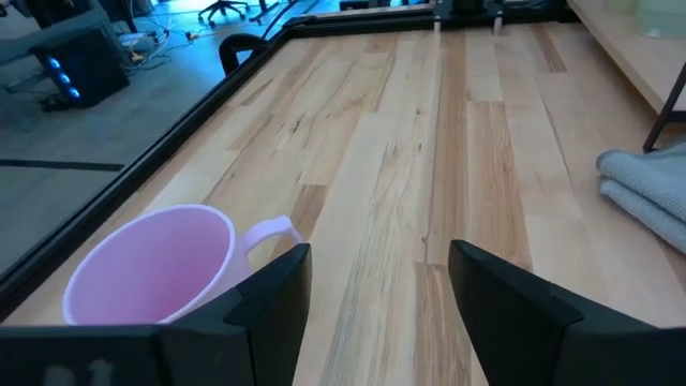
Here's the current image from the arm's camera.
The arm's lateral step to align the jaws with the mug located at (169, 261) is 12.5cm to the left.
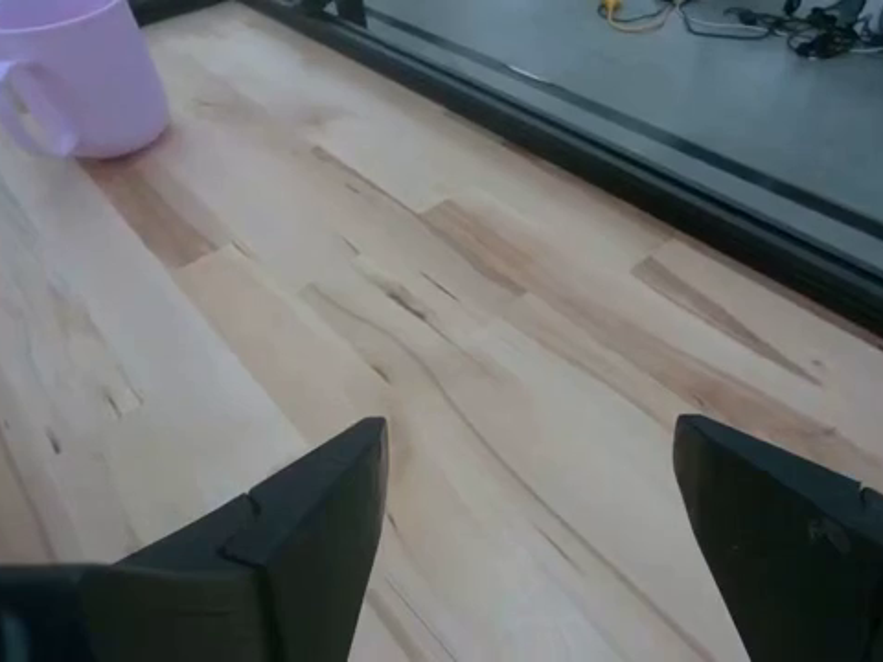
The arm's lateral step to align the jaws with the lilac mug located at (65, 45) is 25.2cm to the left.
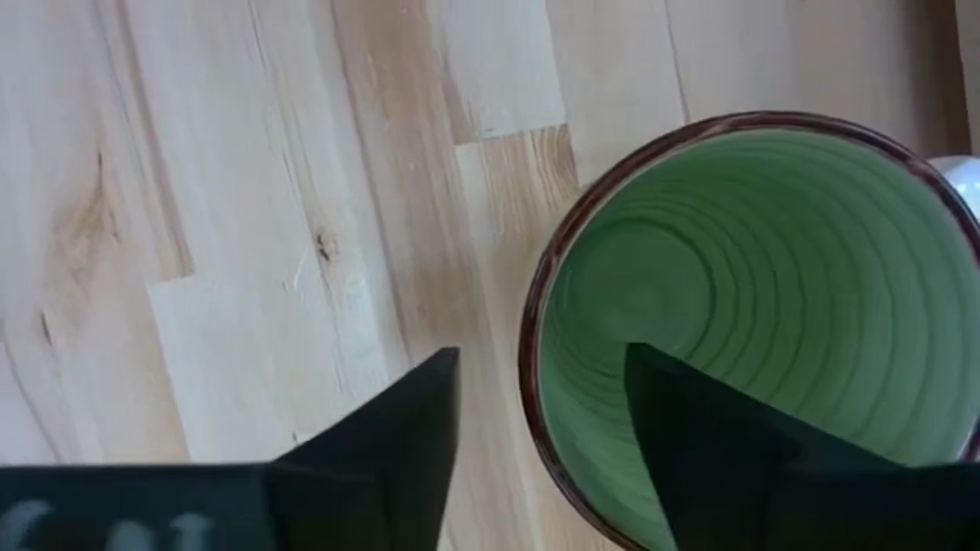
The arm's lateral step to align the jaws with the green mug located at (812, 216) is 6.1cm to the right.
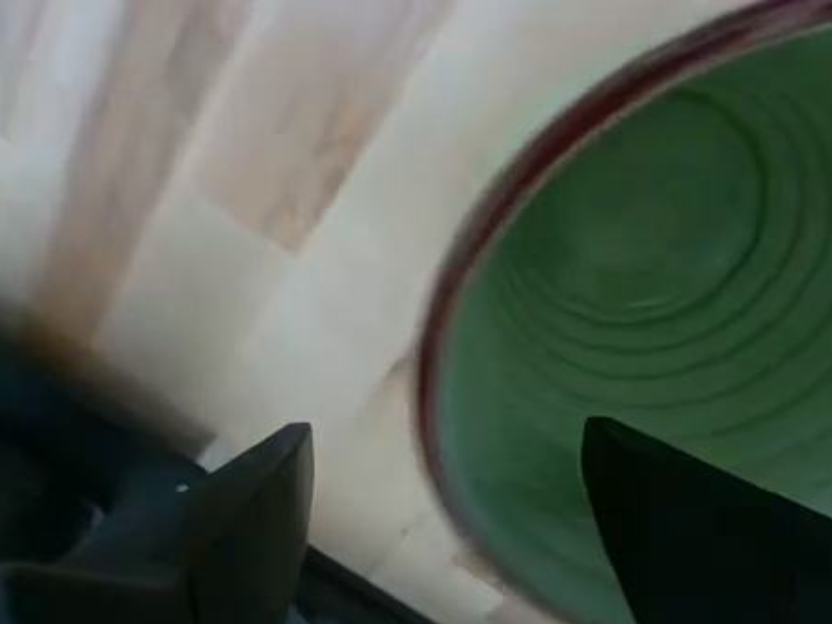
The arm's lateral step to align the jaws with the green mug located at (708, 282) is 7.6cm to the right.
